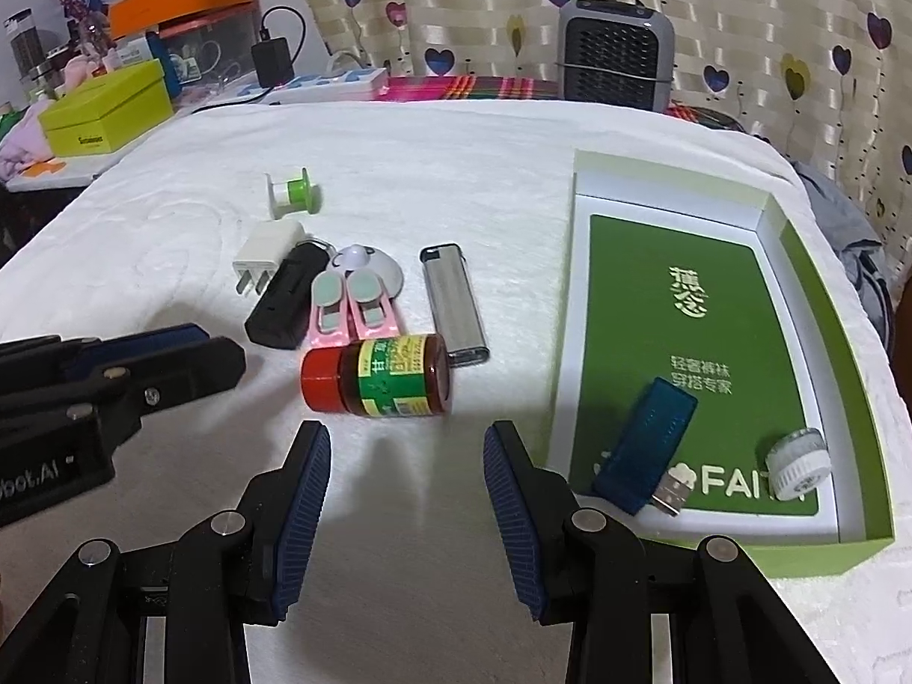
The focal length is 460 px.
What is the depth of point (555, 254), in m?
0.252
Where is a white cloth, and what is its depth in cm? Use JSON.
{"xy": [407, 668], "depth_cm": 11.6}
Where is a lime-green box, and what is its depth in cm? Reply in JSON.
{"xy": [108, 111], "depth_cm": 55.1}
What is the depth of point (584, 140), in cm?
35.3
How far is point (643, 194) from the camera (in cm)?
26.9
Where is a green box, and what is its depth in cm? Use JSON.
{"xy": [631, 188], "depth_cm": 27.0}
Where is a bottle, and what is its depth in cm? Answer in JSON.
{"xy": [369, 378], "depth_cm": 17.0}
